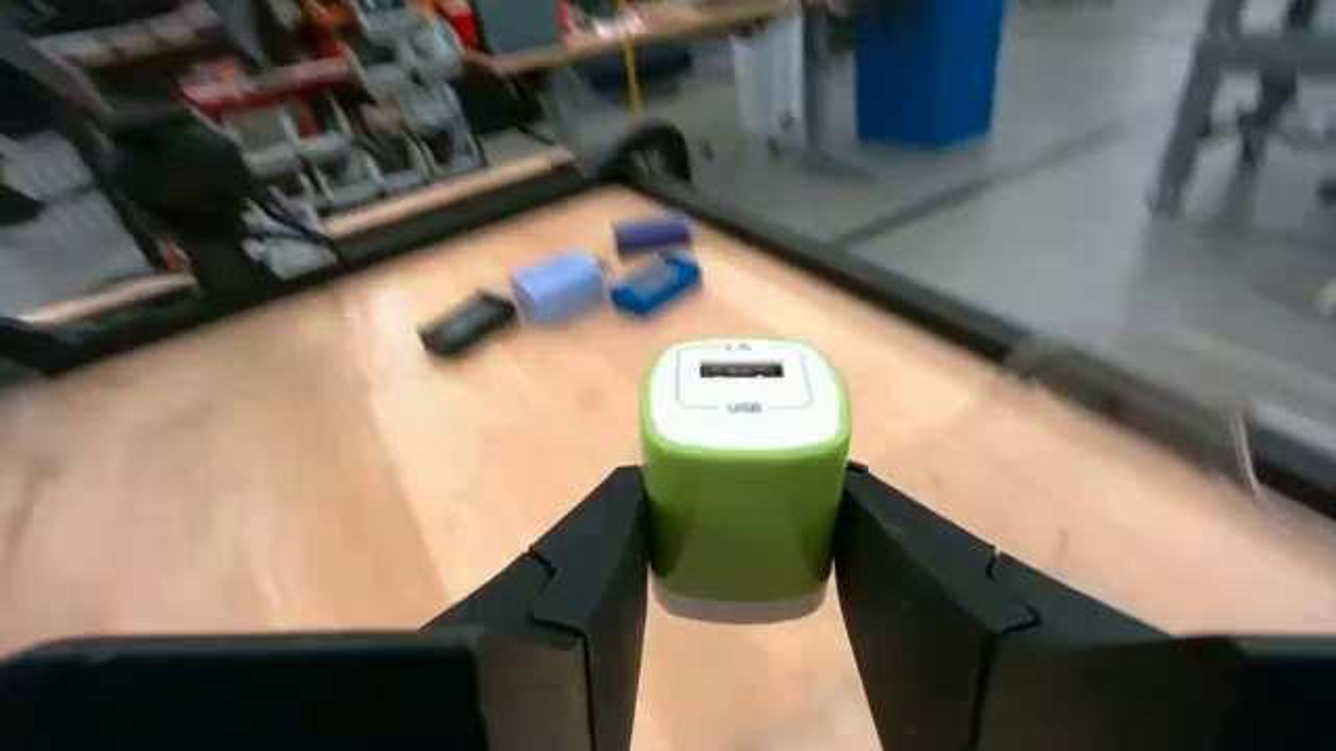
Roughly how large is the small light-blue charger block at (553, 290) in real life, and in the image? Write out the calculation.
Real span ≈ 6.2 cm
Endpoints: (517, 305), (601, 272)
Span in pixels = sqrt((601 - 517)^2 + (305 - 272)^2) = 90 px
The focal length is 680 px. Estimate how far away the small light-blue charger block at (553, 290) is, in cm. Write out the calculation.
Depth = focal length * real span / span in pixels = 680 * 6.2 / 90 = 46.8 cm
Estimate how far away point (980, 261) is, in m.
2.073
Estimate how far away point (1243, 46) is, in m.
1.787
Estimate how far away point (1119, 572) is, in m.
0.253
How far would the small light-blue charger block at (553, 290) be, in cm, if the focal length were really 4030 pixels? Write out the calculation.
Depth = focal length * real span / span in pixels = 4030 * 6.2 / 90 = 277.6 cm
